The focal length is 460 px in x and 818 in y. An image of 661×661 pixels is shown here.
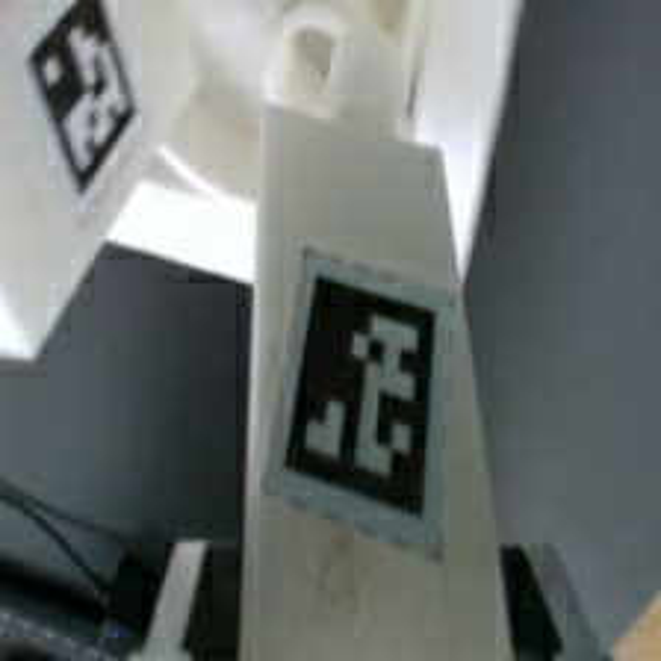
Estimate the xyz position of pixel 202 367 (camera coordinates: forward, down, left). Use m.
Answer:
(0.251, 0.013, 0.072)

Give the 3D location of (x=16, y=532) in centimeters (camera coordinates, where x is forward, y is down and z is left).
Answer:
(40.2, 10.1, 27.5)

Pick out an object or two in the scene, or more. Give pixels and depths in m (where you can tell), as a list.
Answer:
- seat (184, 184): 0.158 m
- held leg (361, 385)

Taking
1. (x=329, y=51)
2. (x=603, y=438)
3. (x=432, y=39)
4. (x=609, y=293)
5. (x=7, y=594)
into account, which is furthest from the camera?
(x=7, y=594)

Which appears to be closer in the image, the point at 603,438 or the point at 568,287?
the point at 568,287

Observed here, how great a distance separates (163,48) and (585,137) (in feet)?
0.44

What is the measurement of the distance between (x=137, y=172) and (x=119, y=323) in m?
0.15

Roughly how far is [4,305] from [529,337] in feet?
0.60

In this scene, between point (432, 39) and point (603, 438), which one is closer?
point (432, 39)

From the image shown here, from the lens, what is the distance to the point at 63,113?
10.1cm

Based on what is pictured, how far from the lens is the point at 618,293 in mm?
183

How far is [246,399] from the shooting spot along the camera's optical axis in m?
0.26

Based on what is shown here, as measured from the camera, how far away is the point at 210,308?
22.9cm

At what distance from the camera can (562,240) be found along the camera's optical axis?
0.18 metres

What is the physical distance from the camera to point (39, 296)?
0.317 feet

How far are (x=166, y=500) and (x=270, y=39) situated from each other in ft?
0.76

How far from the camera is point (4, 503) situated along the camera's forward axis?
37.8 centimetres

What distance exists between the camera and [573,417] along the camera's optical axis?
21.8 centimetres
